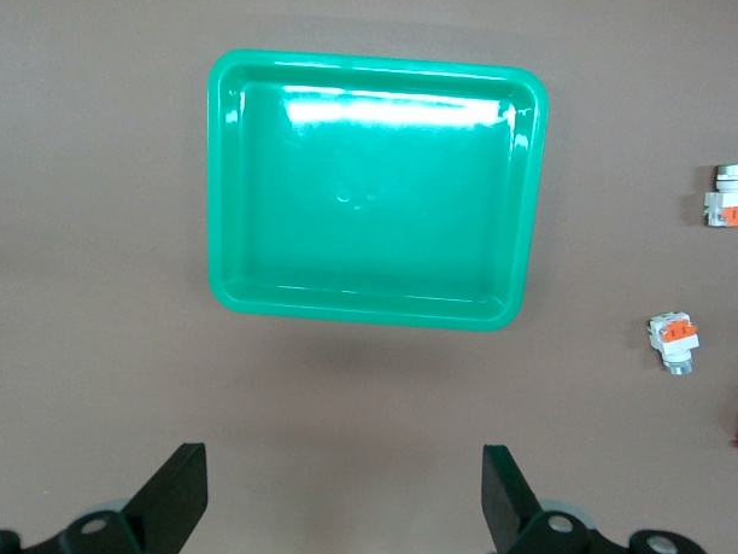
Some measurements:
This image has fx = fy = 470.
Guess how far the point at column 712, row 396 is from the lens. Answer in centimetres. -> 53.1 cm
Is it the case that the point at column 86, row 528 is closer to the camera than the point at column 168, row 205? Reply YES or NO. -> YES
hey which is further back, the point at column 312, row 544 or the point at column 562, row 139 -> the point at column 312, row 544
